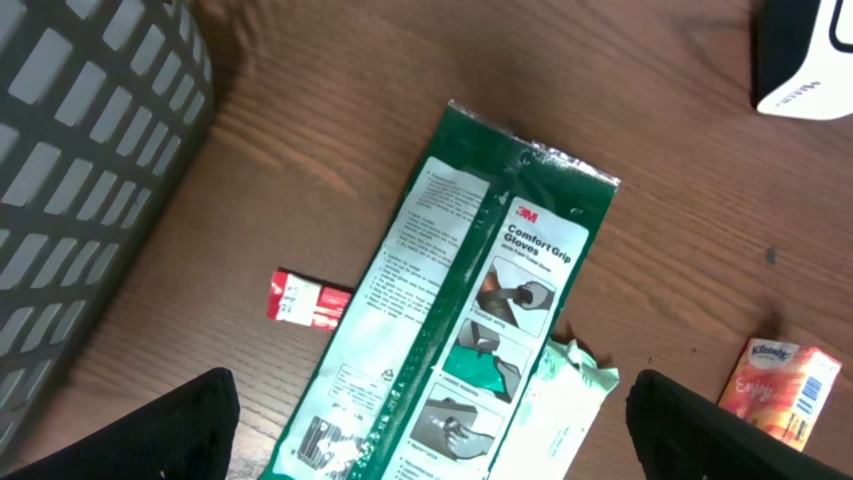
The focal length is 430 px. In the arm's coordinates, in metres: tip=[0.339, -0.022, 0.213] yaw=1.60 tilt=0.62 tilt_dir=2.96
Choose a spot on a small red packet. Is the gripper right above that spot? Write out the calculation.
Small red packet: pixel (309, 300)
Spot straight below the gripper: (383, 335)
Error right in the image: about -0.052 m
Error up in the image: about 0.023 m
Image right, in the arm's axes = (cos(yaw), sin(yaw)) = (cos(1.60), sin(1.60)) = (-0.029, 1.000)
Image up, in the arm's axes = (-sin(yaw), cos(yaw)) = (-1.000, -0.029)
Move = error right * image right + error up * image up = -0.052 * (-0.029, 1.000) + 0.023 * (-1.000, -0.029) = (-0.021, -0.053) m
New position = tip + move = (0.339, -0.022) + (-0.021, -0.053) = (0.318, -0.075) m
Distance to move = sqrt((-0.021)^2 + (-0.053)^2) = 0.057 m
Lined up (within 0.02 m)? 0.057 >= 0.02, so no
